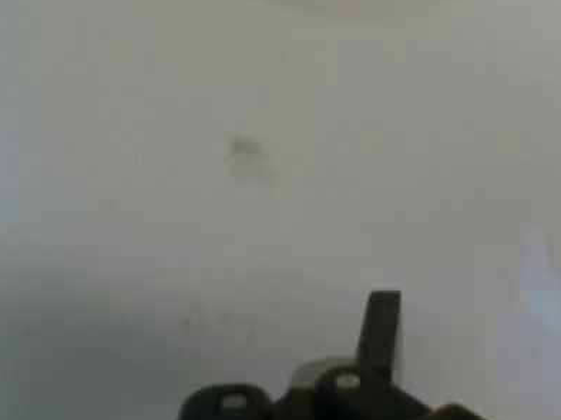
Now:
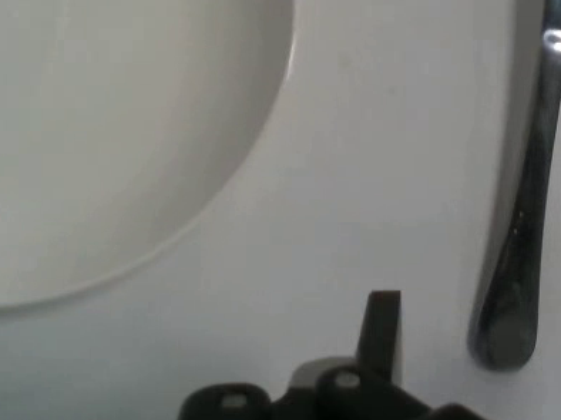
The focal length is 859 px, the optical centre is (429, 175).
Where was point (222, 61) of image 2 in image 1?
out of view
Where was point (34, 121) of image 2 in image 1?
out of view
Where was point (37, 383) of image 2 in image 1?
[393, 10]
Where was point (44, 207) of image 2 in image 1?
out of view
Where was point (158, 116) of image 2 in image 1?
out of view
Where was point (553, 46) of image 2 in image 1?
out of view
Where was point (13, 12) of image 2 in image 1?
out of view
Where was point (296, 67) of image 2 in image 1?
out of view
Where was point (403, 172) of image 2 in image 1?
out of view
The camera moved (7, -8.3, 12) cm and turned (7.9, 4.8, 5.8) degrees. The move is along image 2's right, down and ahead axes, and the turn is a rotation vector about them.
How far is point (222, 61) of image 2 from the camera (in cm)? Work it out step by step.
Match in image 1: out of view, so can't triangulate
Depth ≈ 28.3 cm
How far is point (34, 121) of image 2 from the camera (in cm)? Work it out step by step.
Match in image 1: out of view, so can't triangulate
Depth ≈ 27.6 cm
